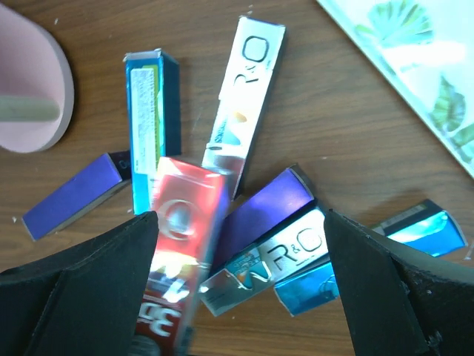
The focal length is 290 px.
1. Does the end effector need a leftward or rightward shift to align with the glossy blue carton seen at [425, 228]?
right
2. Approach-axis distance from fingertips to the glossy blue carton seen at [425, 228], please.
5.7 cm
